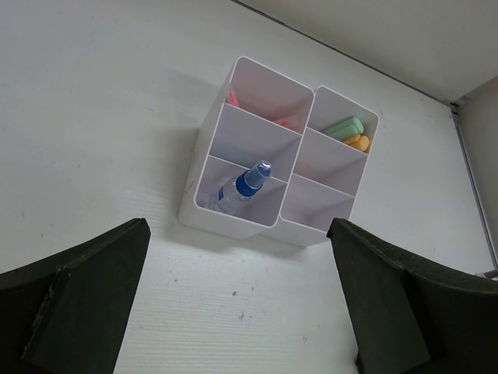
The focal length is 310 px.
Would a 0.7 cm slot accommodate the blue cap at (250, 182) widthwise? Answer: No
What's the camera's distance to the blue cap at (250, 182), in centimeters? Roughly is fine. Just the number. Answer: 28
